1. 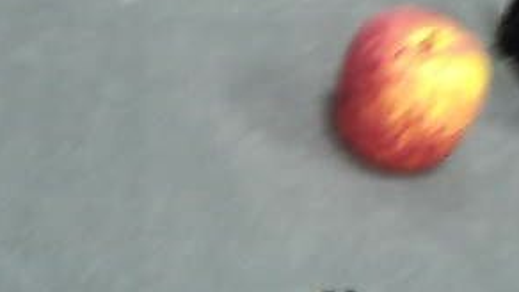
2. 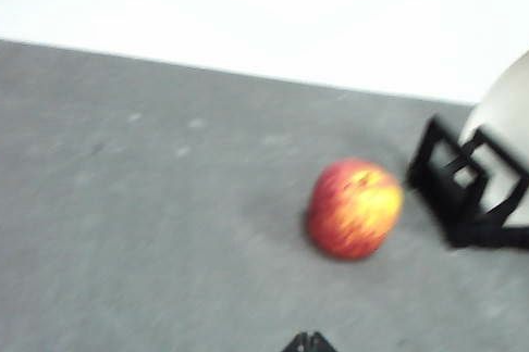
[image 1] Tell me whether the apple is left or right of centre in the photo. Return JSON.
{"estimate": "right"}
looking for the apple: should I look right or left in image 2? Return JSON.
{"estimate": "right"}
